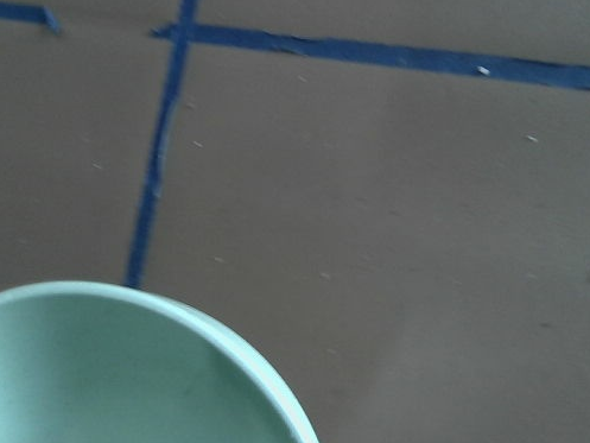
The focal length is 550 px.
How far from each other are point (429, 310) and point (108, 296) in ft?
0.447

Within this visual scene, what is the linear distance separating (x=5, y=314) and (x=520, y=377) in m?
0.195

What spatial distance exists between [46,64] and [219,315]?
0.566 ft

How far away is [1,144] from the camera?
312 mm

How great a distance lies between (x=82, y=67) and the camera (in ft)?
0.978

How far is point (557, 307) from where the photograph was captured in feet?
0.738

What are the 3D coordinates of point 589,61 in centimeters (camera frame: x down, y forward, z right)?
(-6.5, 22.6, 12.0)

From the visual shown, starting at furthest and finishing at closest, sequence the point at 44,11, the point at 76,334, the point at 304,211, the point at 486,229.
1. the point at 44,11
2. the point at 304,211
3. the point at 486,229
4. the point at 76,334

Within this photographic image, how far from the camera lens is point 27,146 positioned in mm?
306

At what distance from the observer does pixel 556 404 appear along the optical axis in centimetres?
22.3

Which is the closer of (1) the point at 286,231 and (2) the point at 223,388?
(2) the point at 223,388

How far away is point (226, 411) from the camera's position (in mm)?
182

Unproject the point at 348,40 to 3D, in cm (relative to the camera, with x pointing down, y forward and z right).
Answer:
(-8.4, 25.6, 2.5)

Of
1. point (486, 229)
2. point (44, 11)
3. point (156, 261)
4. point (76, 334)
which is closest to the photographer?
point (76, 334)

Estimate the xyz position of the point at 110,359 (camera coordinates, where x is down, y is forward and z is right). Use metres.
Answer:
(0.045, 0.179, -0.060)

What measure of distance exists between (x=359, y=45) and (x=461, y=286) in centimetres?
11.8

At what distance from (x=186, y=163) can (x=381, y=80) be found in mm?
104

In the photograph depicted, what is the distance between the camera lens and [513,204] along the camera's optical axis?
0.760 feet

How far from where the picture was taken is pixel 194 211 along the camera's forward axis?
10.79 inches

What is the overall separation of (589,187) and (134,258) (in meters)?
0.213

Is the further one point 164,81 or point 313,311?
point 164,81

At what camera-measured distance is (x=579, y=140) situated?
0.226 m

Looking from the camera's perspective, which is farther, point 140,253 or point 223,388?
point 140,253
